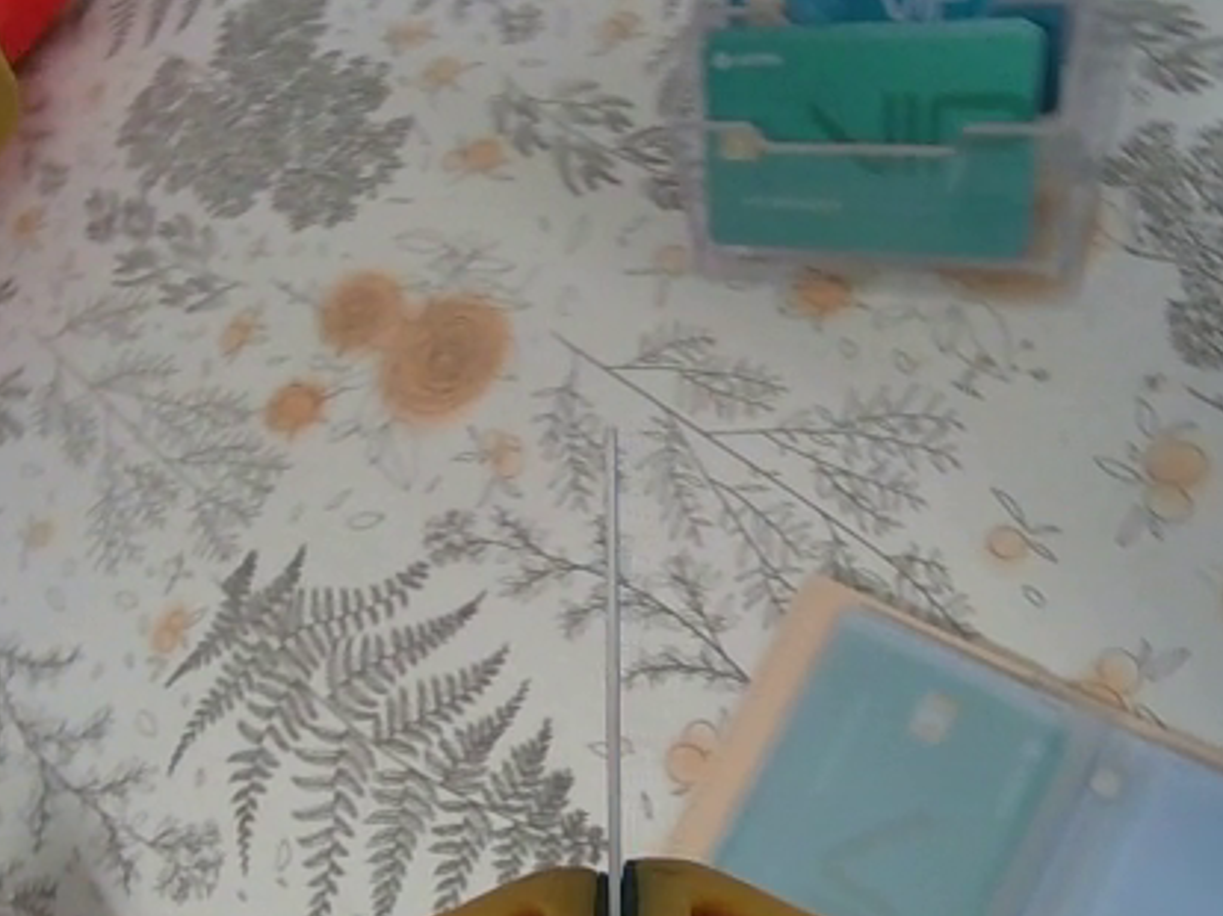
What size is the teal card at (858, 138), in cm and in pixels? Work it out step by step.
Physical size ≈ 8.5 cm
Opposite edges: (710, 138), (1035, 138)
Size in pixels = 1035 − 710 = 325 px
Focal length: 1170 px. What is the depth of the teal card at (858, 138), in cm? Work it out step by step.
Depth = focal length × physical size / size in pixels = 1170 × 8.5 / 325 = 30.6 cm
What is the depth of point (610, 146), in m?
0.376
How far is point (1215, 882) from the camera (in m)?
0.232
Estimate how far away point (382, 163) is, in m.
0.415
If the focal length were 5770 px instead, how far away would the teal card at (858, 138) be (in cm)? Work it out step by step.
Depth = focal length × physical size / size in pixels = 5770 × 8.5 / 325 = 150.9 cm
